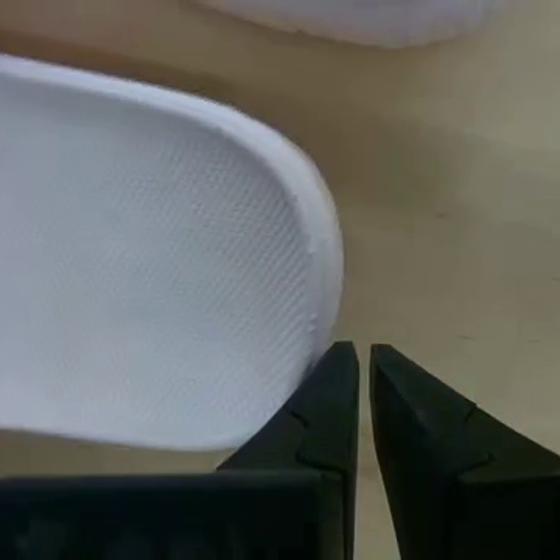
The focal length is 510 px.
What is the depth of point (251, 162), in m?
0.119
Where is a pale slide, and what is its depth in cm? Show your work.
Position in the image: (64, 266)
Edge pixels: (58, 435), (93, 74)
Size in pixels = sqrt((93 - 58)**2 + (435 - 74)**2) = 363 px
True size ~ 9.4 cm
Depth = focal length * true size / size in pixels = 510 * 9.4 / 363 = 13.2 cm
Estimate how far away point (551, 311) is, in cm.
12.3
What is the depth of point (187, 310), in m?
0.128
